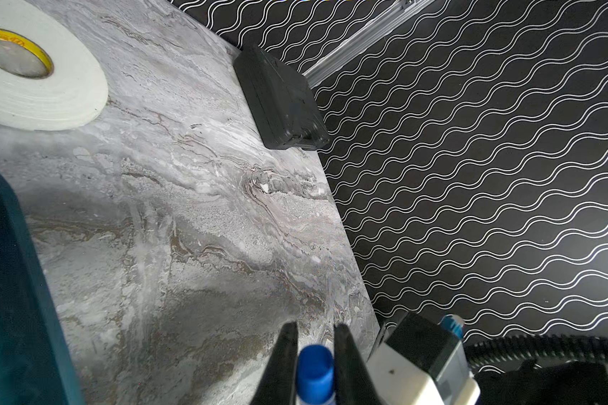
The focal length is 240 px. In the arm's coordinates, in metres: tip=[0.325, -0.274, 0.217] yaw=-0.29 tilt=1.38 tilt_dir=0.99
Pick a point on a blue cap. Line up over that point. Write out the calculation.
Blue cap: at (314, 366)
Going straight down, the gripper lands at: (89, 387)
Error right in the image ~ -0.017 m (as if seen from straight overhead; perspective puts the point's pixel right of the landing spot)
Error up in the image ~ -0.012 m (as if seen from straight overhead; perspective puts the point's pixel above the landing spot)
Image right, in the arm's axes = (cos(yaw), sin(yaw)) = (cos(-0.29), sin(-0.29)) = (0.958, -0.286)
Image up, in the arm's axes = (-sin(yaw), cos(yaw)) = (0.286, 0.958)
Move = error right * image right + error up * image up = -0.017 * (0.958, -0.286) + (-0.012) * (0.286, 0.958) = (-0.020, -0.007) m
Goal = tip + move = (0.325, -0.274) + (-0.020, -0.007) = (0.305, -0.281) m
Length of the move = sqrt((-0.020)**2 + (-0.007)**2) = 0.021 m
Lined up before the move (within 0.02 m)? 0.021 >= 0.02, so no
